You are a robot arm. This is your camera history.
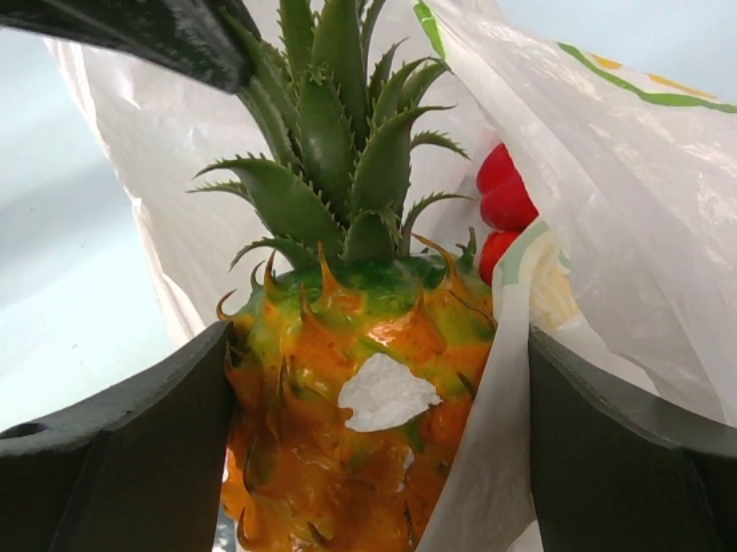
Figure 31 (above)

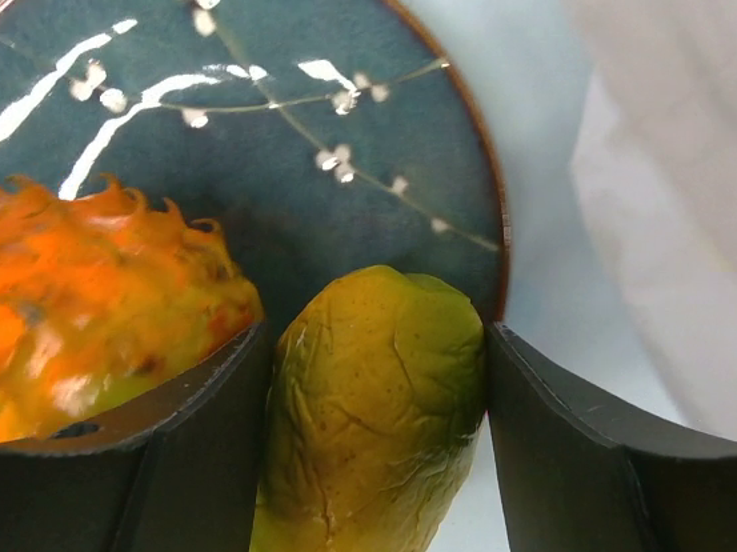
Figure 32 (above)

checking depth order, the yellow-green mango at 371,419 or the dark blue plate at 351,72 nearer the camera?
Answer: yellow-green mango
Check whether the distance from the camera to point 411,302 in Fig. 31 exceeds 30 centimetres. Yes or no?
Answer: no
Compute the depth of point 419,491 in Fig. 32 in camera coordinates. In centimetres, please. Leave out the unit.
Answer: 11.8
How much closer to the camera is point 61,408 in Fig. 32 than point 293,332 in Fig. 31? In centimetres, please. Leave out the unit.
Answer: 2.8
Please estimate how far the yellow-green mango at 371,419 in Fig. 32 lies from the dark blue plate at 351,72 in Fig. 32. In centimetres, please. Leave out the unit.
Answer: 12.1
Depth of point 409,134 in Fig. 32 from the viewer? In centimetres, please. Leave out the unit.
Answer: 17.8
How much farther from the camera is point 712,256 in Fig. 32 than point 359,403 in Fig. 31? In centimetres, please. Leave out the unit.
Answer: 5.1
